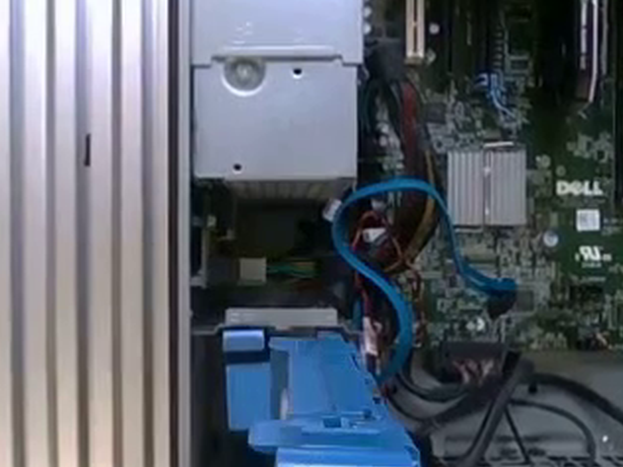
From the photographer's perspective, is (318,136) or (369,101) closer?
(318,136)

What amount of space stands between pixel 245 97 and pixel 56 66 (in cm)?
21.2

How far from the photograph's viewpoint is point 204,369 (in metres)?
0.311

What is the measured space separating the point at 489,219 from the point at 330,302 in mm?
111

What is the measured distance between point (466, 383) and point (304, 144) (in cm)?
20.3

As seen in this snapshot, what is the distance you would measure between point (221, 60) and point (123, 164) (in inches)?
7.20

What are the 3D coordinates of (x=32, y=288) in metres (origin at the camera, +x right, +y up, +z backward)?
(-0.164, -0.032, -0.449)

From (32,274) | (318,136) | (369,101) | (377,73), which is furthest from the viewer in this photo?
(32,274)

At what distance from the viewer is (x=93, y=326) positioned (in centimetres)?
45.4

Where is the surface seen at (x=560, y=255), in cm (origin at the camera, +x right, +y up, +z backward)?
(14.1, -1.3, -45.3)

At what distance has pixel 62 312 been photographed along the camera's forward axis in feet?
1.476

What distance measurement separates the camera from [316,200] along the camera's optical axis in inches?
15.46

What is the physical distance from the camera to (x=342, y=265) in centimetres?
39.4

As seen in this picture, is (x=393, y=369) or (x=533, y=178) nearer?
(x=393, y=369)

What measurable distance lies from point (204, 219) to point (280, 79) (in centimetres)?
6.6

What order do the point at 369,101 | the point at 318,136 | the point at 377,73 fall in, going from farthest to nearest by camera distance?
the point at 369,101, the point at 377,73, the point at 318,136

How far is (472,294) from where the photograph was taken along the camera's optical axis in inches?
17.62

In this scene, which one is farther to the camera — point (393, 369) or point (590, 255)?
point (590, 255)

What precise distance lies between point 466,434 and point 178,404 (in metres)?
0.226

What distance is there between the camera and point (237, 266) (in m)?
0.330

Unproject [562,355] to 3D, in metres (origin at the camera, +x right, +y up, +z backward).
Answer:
(0.146, -0.072, -0.461)

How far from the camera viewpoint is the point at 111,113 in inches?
18.07

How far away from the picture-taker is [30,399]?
445mm
